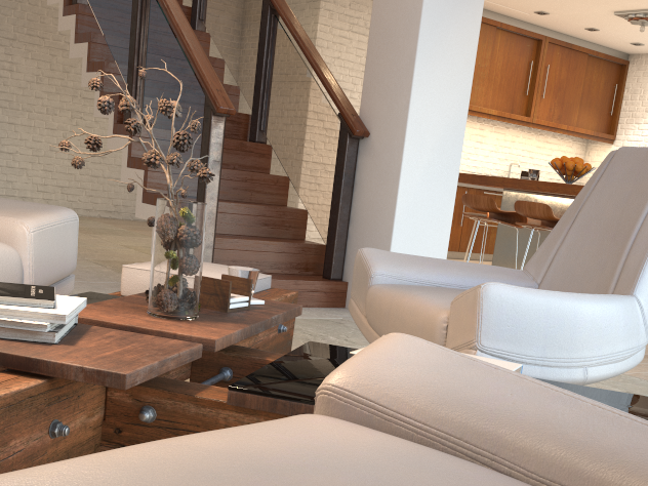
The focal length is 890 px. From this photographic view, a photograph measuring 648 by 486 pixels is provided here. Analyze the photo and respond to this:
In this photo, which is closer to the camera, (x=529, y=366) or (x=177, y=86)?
(x=529, y=366)

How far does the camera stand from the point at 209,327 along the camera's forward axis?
208 cm

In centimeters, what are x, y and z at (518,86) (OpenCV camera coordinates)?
(234, -186, 1108)

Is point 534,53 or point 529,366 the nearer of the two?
point 529,366

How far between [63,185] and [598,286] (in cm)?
795

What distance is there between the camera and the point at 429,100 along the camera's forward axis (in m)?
5.14

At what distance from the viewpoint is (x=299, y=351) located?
84.3 inches

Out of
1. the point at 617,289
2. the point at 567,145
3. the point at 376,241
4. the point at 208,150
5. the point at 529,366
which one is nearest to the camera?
the point at 529,366

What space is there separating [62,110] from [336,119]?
17.3 ft

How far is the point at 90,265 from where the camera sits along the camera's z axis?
6.01 m

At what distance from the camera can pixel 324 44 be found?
985 centimetres

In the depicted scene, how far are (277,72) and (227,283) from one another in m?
3.92

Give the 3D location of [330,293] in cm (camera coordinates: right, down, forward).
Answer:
(4, 30, 535)

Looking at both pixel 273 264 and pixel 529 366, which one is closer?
pixel 529 366

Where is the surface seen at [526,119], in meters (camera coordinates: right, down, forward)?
(2.47, -1.48, 11.13)

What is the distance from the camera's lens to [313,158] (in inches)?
224

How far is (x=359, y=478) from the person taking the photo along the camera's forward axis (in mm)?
972

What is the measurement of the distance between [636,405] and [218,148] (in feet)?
10.7

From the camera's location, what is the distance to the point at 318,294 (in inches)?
209

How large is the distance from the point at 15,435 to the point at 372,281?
1830mm

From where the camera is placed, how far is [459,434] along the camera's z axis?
115 cm

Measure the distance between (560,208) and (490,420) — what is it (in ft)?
19.3

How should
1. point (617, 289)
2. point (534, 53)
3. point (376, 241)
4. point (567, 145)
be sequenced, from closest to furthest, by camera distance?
1. point (617, 289)
2. point (376, 241)
3. point (534, 53)
4. point (567, 145)
